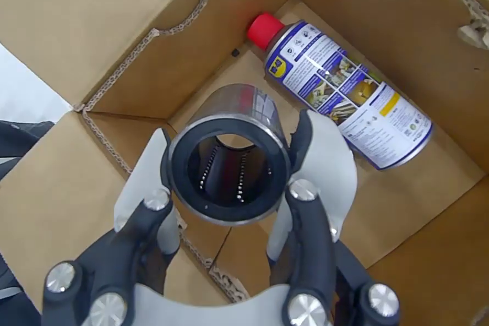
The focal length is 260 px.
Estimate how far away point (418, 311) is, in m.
0.20
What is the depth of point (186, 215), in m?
0.20
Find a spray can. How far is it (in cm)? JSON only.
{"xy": [376, 121], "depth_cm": 22.9}
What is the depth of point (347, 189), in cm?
9.1
